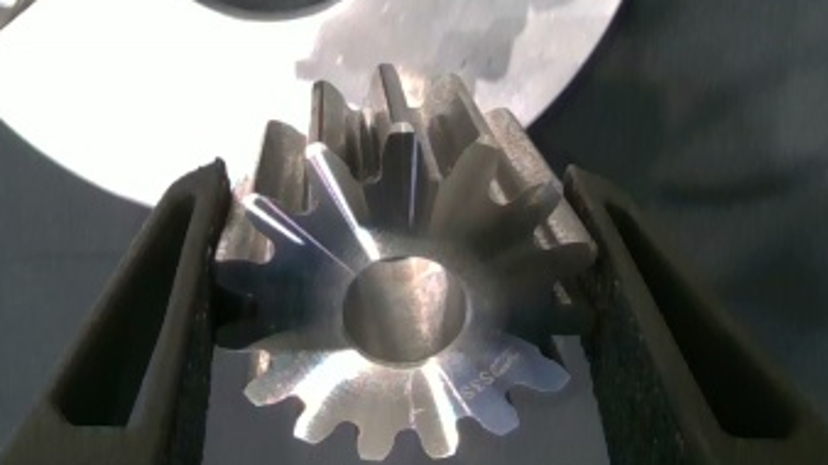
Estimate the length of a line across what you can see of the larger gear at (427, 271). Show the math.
Physical size ~ 4.5 cm
Endpoints: (227, 227), (567, 303)
Apparent size = sqrt((567 - 227)**2 + (303 - 227)**2) = 348 px
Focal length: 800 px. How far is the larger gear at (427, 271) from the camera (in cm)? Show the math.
Distance from the camera = focal length * physical size / apparent size = 800 * 4.5 / 348 = 10.3 cm
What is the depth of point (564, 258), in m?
0.100
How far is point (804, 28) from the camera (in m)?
0.161
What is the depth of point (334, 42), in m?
0.153
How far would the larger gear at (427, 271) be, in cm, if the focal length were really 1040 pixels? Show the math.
Distance from the camera = focal length * physical size / apparent size = 1040 * 4.5 / 348 = 13.4 cm
